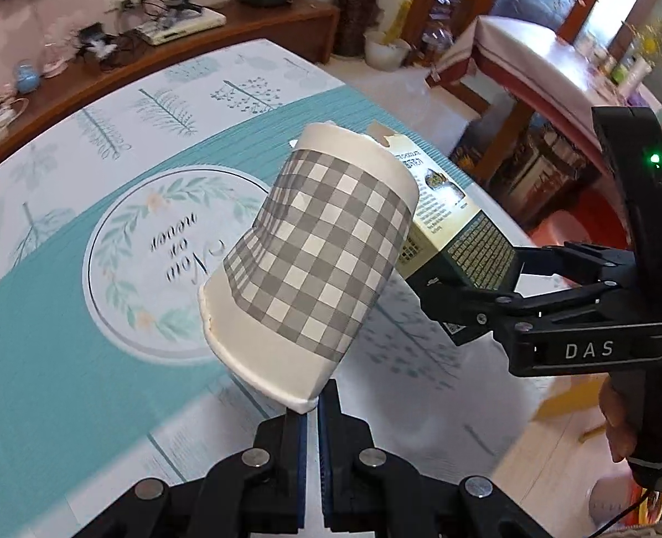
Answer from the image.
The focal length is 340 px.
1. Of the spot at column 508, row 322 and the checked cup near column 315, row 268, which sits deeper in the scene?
the spot at column 508, row 322
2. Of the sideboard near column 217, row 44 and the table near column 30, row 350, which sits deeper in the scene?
the sideboard
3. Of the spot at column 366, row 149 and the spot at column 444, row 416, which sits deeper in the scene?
the spot at column 444, row 416
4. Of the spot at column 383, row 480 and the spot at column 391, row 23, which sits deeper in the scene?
the spot at column 391, row 23
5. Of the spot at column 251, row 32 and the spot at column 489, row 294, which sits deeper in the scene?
the spot at column 251, row 32
